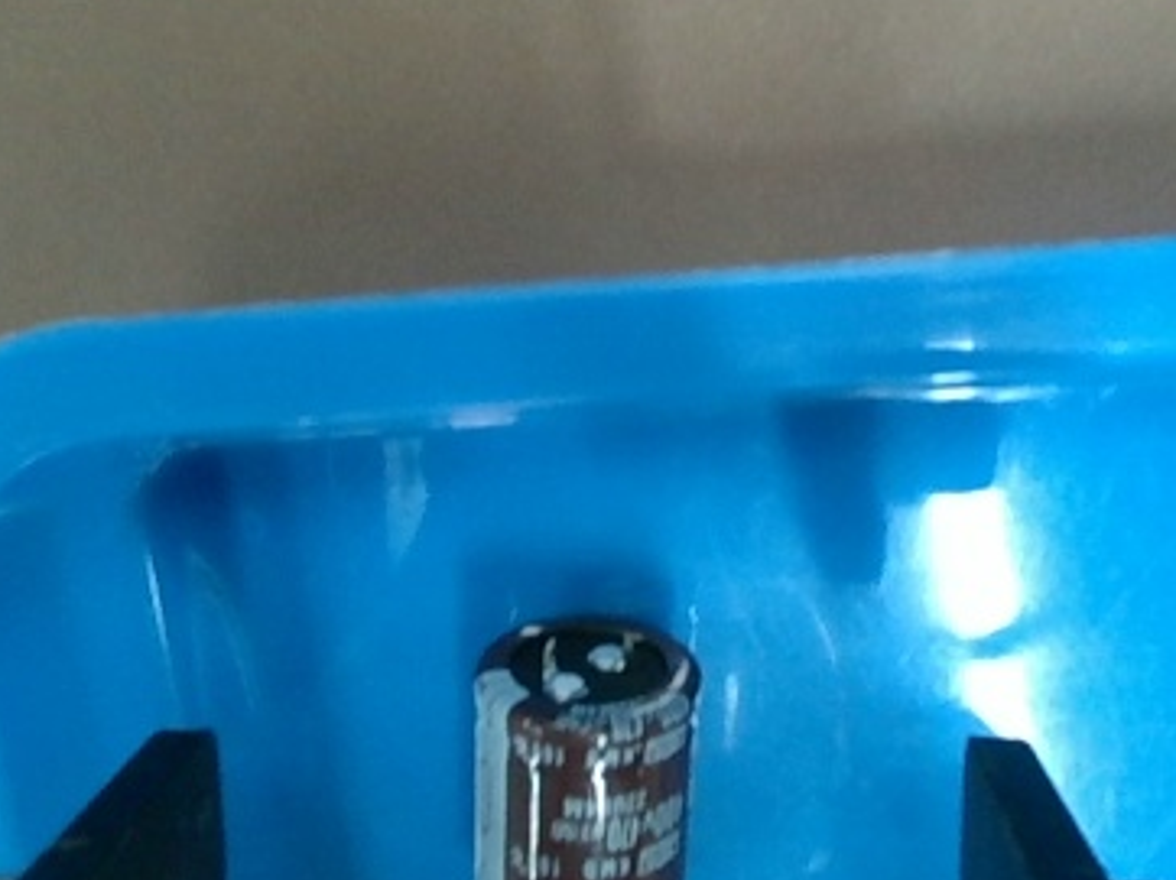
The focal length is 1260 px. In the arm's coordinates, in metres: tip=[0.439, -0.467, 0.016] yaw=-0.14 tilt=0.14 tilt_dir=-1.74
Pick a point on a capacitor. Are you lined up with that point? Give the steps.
Capacitor: at (586, 868)
Where the gripper would land: (590, 811)
Error right in the picture ≈ -0.001 m
Error up in the picture ≈ -0.005 m
Picture right, in the arm's axes = (cos(yaw), sin(yaw)) = (cos(-0.14), sin(-0.14)) = (0.990, -0.140)
Picture up, in the arm's axes = (-sin(yaw), cos(yaw)) = (0.140, 0.990)
Move = error right · picture right + error up · picture up = -0.001 · (0.990, -0.140) + (-0.005) · (0.140, 0.990) = (-0.002, -0.005) m
Goal = tip + move = (0.439, -0.467) + (-0.002, -0.005) = (0.437, -0.472) m
Distance to move = √((-0.002)² + (-0.005)²) = 0.005 m
Lined up (within 0.02 m)? 0.005 < 0.02, so yes
